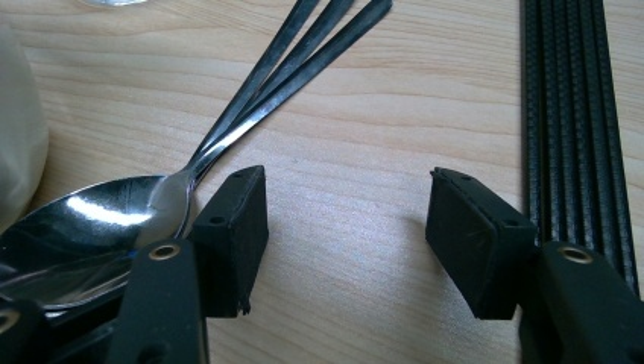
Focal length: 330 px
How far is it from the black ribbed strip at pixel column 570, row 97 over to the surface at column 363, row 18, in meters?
about 0.097 m
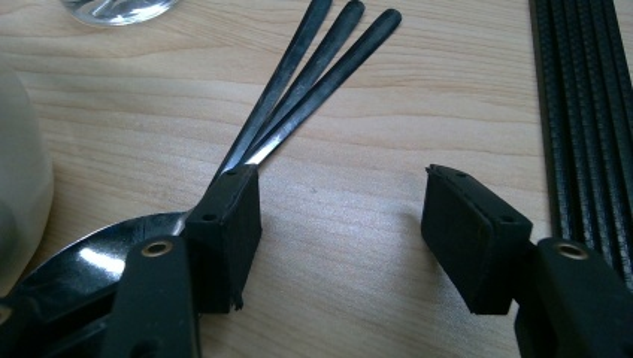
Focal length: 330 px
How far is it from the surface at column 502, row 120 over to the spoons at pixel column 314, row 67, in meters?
about 0.081 m
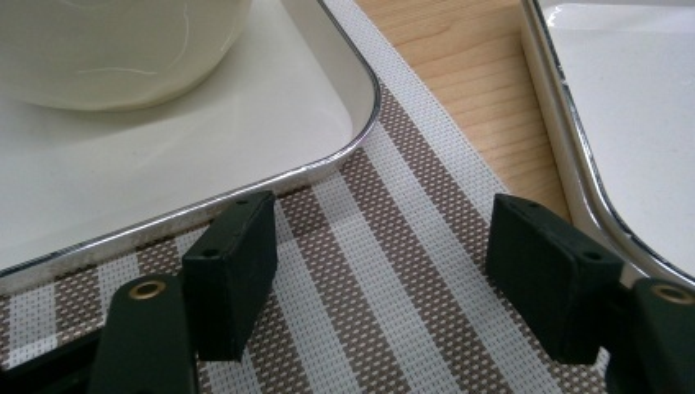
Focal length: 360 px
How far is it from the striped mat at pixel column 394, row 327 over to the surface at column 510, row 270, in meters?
about 0.034 m
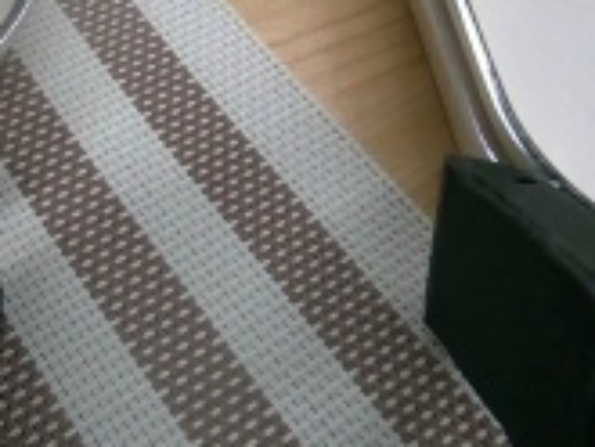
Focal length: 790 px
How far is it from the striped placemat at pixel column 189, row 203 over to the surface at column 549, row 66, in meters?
about 0.064 m
